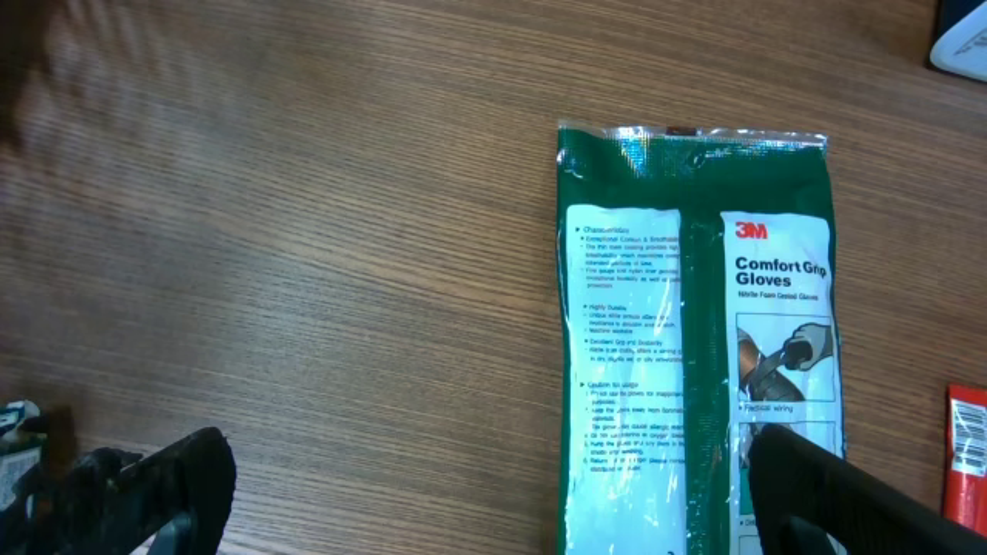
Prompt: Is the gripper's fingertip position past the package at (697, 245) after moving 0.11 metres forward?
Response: No

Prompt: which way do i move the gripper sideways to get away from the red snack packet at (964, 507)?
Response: left

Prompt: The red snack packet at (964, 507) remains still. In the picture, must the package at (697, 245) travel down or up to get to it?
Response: down

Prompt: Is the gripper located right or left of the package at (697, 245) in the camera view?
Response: left

